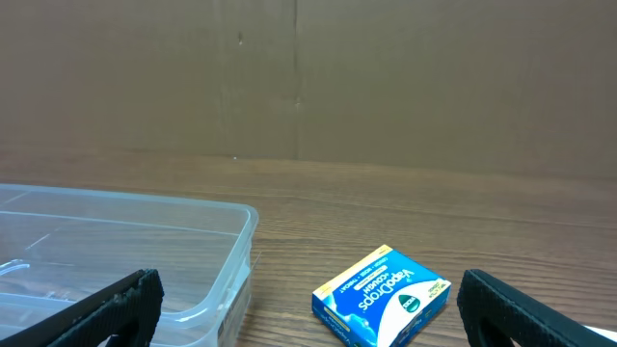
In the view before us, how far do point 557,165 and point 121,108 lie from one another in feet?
2.82

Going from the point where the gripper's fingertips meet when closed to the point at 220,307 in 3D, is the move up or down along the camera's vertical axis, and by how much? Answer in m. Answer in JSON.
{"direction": "down", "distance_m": 0.056}

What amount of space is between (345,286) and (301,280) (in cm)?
6.5

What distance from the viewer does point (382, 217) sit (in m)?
0.46

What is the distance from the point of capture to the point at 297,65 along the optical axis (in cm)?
55.8

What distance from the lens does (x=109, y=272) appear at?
1.159ft

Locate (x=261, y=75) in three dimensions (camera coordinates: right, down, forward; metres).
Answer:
(-0.081, -0.177, 0.574)

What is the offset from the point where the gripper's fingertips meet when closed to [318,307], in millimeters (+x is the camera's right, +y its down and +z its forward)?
(12, 92, 197)

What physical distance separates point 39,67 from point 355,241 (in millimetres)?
709

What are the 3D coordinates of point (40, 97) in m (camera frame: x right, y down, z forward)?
(-0.564, -0.158, 0.657)

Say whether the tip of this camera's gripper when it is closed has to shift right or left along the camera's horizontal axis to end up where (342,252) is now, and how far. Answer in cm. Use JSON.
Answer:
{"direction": "right", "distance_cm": 4.6}

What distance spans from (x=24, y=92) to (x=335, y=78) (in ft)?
2.15

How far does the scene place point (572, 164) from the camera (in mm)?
570

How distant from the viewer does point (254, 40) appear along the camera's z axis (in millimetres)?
548

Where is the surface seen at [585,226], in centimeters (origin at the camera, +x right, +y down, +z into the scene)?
(39.8, 7.7, 44.0)

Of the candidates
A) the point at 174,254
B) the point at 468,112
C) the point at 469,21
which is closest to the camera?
the point at 174,254

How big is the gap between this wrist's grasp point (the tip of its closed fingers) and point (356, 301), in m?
0.21

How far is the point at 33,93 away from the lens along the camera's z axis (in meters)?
0.66

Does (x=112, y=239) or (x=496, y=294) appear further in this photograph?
(x=112, y=239)

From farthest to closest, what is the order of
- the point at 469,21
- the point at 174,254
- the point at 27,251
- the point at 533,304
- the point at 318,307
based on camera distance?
1. the point at 469,21
2. the point at 27,251
3. the point at 174,254
4. the point at 318,307
5. the point at 533,304

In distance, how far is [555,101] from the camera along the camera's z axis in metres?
0.53

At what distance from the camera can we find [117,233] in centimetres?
33.5

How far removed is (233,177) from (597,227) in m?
0.56

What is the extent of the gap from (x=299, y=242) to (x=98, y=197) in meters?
0.23

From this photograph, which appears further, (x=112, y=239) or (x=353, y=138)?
(x=353, y=138)

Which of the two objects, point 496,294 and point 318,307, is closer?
point 496,294

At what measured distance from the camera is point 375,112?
0.58m
